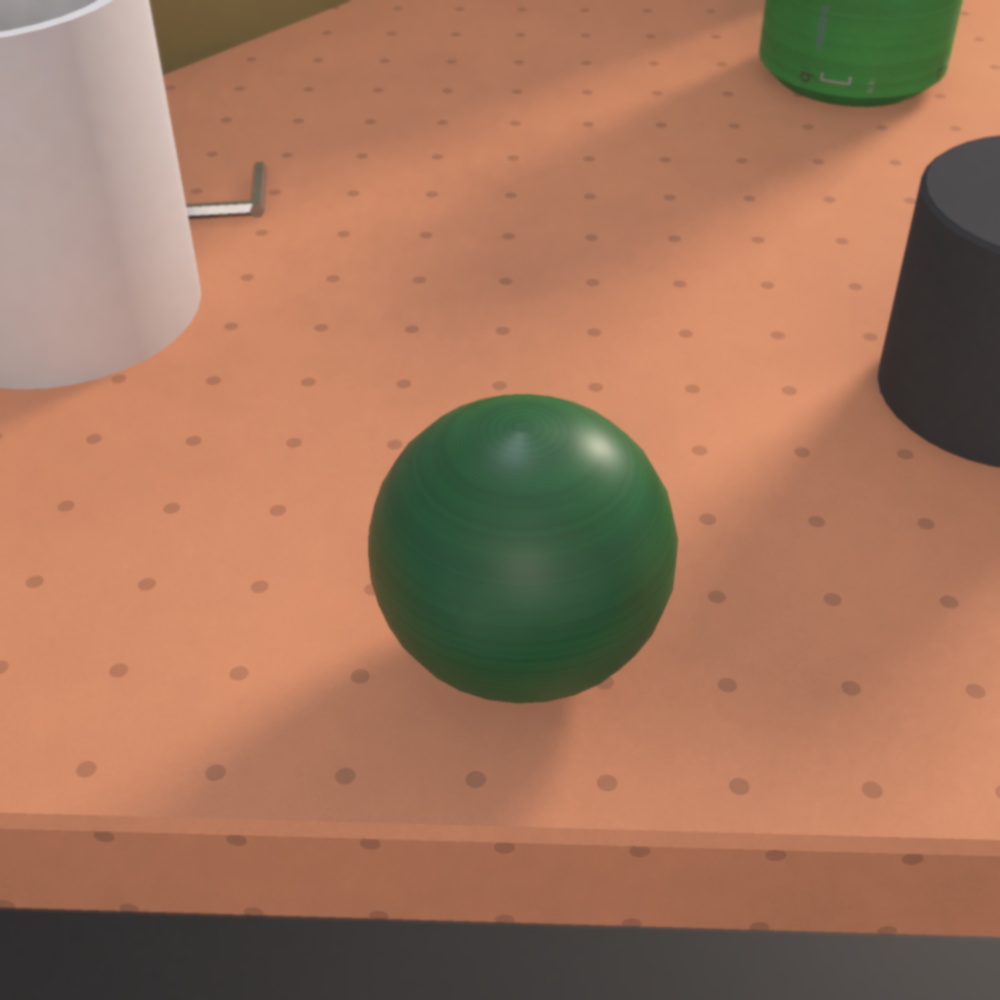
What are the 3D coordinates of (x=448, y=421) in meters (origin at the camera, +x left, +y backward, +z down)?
(0.009, -0.236, -0.014)

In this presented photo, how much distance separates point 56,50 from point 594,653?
172 millimetres

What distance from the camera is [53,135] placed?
0.961 feet

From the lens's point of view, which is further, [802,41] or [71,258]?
[802,41]

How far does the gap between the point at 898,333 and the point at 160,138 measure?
18.1 cm

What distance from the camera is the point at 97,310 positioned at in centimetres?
32.3

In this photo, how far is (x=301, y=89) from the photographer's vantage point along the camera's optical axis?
458 millimetres

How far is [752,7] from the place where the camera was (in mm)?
509

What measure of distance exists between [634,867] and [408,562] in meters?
0.069

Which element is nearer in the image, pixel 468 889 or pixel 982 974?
pixel 468 889

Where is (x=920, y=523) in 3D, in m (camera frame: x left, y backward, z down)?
(-0.092, -0.293, 0.005)

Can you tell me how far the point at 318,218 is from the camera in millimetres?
393

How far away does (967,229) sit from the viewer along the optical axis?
28.1cm

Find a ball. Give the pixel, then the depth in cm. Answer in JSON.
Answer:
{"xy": [522, 548], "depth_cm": 21.8}

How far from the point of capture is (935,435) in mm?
310

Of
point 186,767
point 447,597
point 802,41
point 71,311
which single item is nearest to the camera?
point 447,597

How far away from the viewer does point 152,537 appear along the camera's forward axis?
0.955 ft
